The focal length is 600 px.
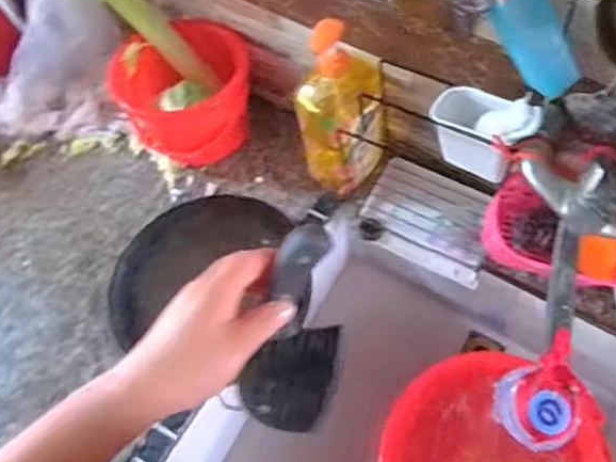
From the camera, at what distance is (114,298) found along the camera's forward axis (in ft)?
2.936

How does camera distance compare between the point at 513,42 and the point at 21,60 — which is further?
the point at 21,60

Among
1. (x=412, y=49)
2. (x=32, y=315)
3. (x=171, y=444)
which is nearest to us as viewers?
(x=412, y=49)

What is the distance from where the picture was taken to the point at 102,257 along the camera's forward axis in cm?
94.4

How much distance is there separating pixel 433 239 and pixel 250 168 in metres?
0.325

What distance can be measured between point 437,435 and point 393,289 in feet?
0.822

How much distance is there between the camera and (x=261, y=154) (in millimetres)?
1020

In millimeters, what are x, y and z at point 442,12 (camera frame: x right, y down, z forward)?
(154, -252, 651)

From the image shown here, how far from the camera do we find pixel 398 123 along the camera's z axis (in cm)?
87.9

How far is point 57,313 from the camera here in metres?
0.922

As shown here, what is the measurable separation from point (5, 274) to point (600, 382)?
2.944 ft

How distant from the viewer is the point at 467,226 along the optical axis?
2.745 ft

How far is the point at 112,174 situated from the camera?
1020mm

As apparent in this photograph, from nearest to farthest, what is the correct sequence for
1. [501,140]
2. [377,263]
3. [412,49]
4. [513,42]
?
[513,42], [501,140], [412,49], [377,263]

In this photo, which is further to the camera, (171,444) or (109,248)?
(109,248)

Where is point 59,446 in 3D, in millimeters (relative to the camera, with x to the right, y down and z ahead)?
(-143, 124, 410)

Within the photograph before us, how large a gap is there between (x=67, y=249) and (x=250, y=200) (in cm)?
26.6

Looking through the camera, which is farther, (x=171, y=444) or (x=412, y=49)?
(x=171, y=444)

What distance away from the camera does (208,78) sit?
3.216ft

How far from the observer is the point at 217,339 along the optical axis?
0.438 meters

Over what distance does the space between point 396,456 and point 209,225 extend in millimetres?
427

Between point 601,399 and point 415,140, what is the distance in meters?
0.498

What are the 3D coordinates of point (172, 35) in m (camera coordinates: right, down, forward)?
(-0.210, -0.309, 0.960)
